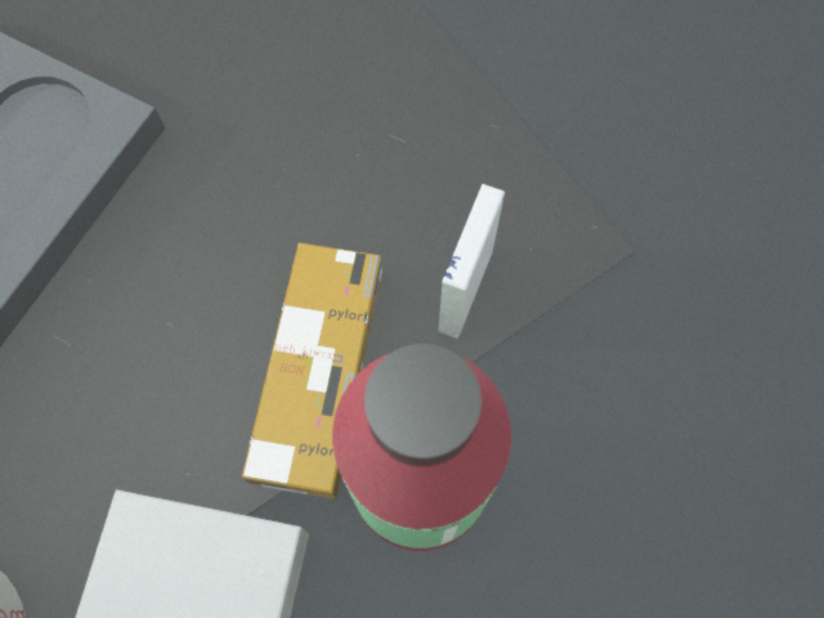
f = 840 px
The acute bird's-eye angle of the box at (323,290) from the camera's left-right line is 80 deg.
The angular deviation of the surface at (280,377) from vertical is 90 deg.
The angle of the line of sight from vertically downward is 21 deg.
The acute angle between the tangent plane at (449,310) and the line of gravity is 0 deg.
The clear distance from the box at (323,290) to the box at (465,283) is 0.029 meters.
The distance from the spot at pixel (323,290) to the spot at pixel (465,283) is 0.069 meters.
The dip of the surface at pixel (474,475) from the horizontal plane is 62 deg.
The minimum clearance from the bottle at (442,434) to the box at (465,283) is 0.035 meters.
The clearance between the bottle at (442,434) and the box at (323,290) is 0.005 meters.
